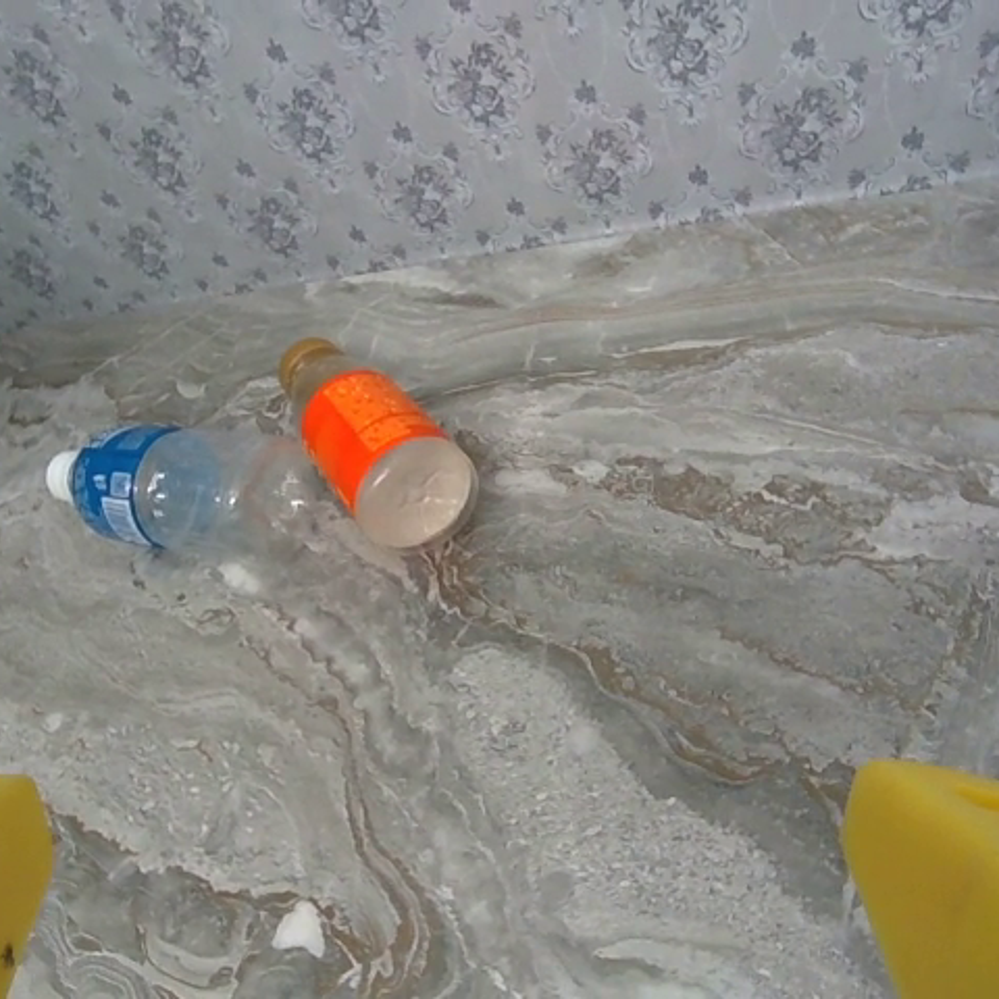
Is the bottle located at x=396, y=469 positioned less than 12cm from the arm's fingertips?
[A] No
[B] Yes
A
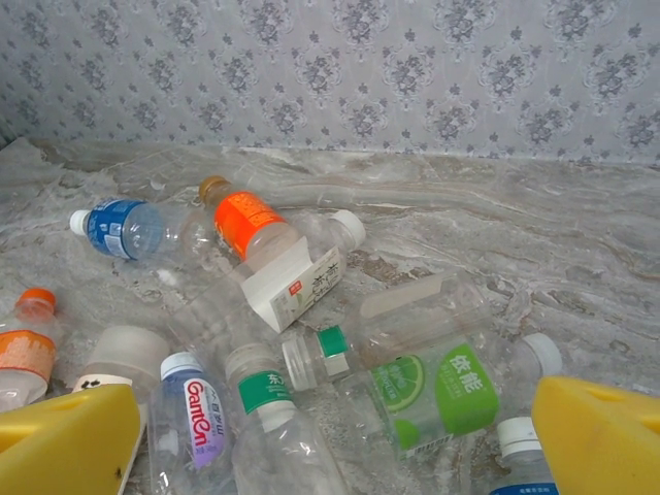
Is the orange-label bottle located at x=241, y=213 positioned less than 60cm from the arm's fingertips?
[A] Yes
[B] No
A
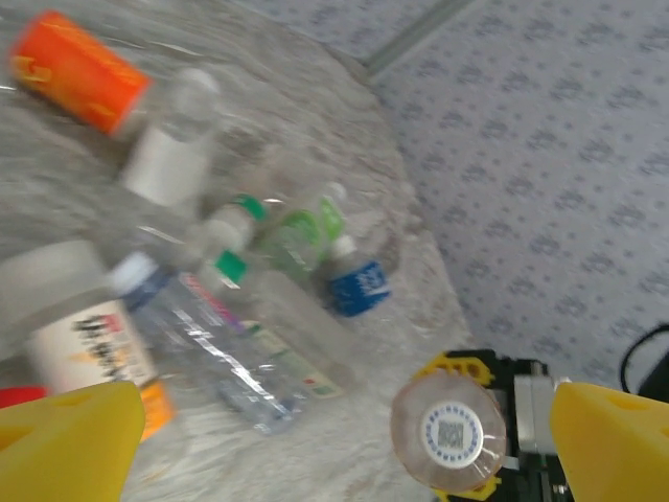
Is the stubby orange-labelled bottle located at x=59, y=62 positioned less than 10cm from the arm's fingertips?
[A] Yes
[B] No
B
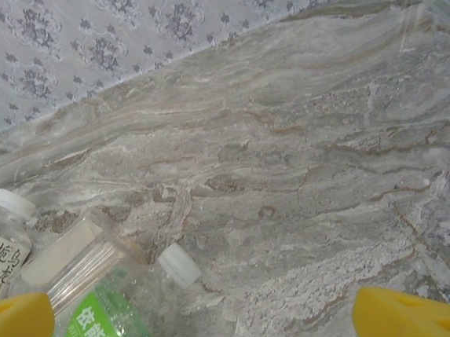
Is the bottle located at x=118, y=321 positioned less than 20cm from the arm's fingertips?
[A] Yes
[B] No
A
